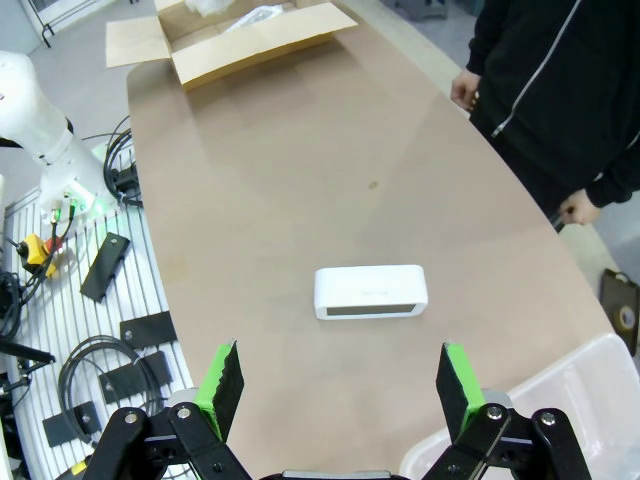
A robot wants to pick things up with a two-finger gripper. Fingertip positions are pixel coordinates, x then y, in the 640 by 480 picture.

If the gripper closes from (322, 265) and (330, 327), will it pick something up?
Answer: No

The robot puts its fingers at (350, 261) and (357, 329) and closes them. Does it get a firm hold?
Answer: Yes

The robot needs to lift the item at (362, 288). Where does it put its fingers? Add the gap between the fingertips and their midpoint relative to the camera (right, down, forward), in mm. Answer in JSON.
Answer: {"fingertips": [[364, 261], [372, 328]], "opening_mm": 88, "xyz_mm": [60, 57, 444]}

